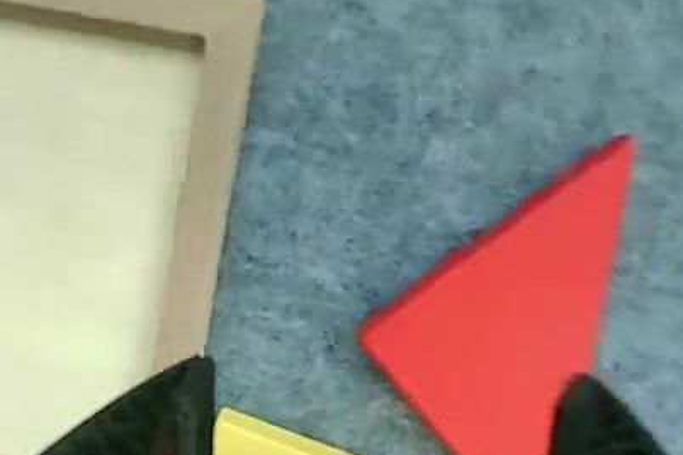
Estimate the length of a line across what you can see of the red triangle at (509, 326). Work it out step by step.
Real size ≈ 4.3 cm
Opposite edges: (396, 299), (595, 347)
Apparent size = √((595 - 396)² + (347 - 299)²) = 205 px
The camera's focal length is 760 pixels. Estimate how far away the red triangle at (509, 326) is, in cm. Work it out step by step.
Distance from the camera = focal length · real size / apparent size = 760 · 4.3 / 205 = 15.9 cm
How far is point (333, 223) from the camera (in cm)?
16.7
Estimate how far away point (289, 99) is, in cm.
16.3
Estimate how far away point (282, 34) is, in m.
0.160
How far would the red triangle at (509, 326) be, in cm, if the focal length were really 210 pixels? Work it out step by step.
Distance from the camera = focal length · real size / apparent size = 210 · 4.3 / 205 = 4.4 cm
